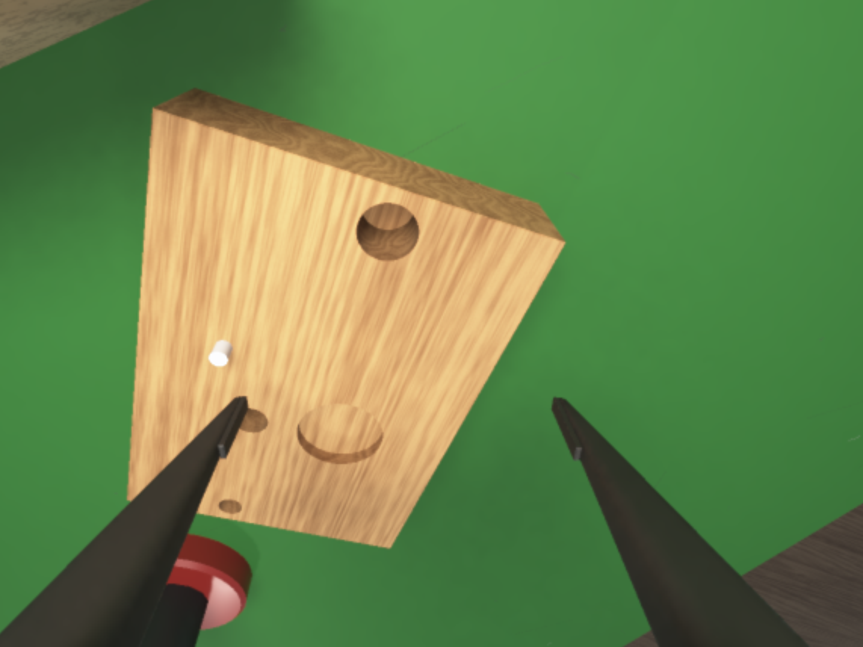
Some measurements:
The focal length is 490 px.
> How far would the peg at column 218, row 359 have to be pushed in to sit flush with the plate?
approx. 0.7 cm
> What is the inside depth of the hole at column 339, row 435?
approx. 0.6 cm
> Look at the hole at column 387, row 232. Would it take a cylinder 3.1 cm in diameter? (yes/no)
no
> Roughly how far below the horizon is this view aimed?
approx. 55 deg
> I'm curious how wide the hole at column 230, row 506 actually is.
approx. 1.2 cm
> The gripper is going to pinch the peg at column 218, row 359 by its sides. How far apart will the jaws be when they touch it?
approx. 0.7 cm
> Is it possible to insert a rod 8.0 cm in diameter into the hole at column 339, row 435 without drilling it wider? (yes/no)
no
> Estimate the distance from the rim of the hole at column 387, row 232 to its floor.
approx. 2.7 cm
